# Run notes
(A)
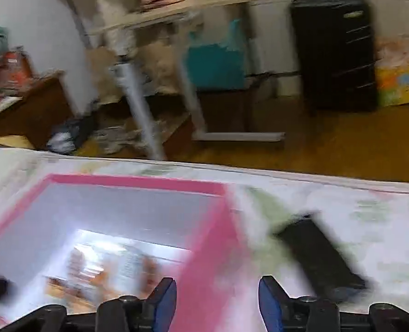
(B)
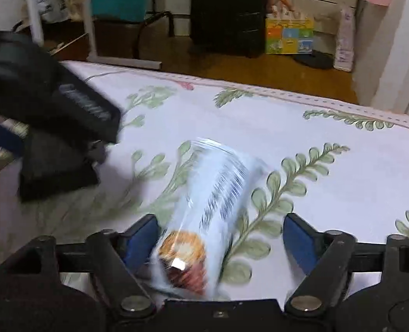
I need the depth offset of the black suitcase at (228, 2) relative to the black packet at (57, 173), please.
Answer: about 3.3 feet
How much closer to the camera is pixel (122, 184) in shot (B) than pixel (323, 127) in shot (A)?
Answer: 4.1 feet
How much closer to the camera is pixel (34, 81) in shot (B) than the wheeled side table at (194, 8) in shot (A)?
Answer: 2.5 feet
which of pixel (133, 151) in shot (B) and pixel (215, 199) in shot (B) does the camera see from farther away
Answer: pixel (133, 151) in shot (B)
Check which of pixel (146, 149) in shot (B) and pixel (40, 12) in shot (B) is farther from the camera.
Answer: pixel (40, 12) in shot (B)
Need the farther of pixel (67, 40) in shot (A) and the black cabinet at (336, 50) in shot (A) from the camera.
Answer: pixel (67, 40) in shot (A)
